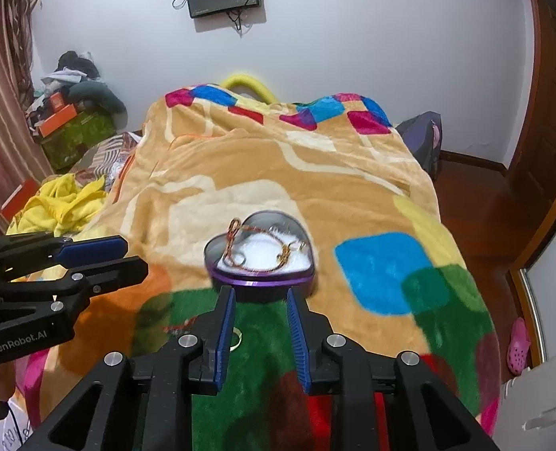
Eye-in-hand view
### Tell me how far into the scene the point at x=99, y=212 sits, measured from the camera.
About 49 centimetres

### Identify the one closer to the camera: the point at x=375, y=305 or the point at x=262, y=70.
The point at x=375, y=305

### Next: the point at x=382, y=291 or the point at x=139, y=116, which is closer to the camera?
The point at x=382, y=291

### Which sits in front relative to the camera, the point at x=345, y=270 or the point at x=223, y=155?
The point at x=345, y=270

